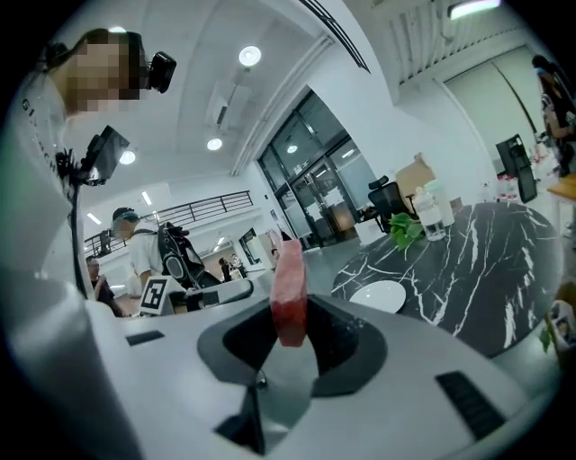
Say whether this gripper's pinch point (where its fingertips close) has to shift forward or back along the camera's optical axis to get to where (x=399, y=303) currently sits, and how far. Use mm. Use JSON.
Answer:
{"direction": "forward", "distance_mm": 138}

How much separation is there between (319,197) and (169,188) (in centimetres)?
537.6

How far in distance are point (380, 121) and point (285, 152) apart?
3167 mm

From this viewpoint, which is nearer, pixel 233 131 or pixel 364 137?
pixel 364 137

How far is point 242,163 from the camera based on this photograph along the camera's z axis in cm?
527.1

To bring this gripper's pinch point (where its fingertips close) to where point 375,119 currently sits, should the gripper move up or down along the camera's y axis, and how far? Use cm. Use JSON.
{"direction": "up", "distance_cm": 235.6}

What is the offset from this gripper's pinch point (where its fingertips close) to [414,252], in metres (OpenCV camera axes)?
(0.462, 0.034, 0.287)

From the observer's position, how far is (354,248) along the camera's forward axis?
2875mm

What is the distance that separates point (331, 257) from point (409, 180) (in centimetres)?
238.9

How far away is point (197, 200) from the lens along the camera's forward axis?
4432 mm

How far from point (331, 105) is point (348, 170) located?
174.1cm

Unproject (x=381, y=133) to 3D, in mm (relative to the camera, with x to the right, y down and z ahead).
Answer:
(1902, -1996, 2189)

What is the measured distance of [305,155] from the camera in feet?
13.06

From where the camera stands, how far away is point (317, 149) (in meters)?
3.64

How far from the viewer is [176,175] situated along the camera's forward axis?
4.03 m

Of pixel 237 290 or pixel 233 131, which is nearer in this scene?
pixel 237 290

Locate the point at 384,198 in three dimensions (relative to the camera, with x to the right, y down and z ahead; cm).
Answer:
(153.0, -49.1, 192.1)

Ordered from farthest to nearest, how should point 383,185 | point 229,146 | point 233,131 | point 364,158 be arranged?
point 229,146 > point 233,131 > point 364,158 > point 383,185

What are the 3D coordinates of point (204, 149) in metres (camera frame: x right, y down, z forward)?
(-3.379, -3.118, 4.406)

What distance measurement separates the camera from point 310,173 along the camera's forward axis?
409.2cm

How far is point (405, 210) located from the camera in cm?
175.3

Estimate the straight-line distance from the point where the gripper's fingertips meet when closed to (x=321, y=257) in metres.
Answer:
3.63

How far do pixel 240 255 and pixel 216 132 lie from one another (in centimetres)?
520.1

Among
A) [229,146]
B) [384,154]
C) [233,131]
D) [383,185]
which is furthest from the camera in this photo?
[229,146]

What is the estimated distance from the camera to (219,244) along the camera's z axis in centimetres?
557.9

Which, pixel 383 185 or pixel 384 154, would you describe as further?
pixel 384 154

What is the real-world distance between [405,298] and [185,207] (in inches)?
223.26
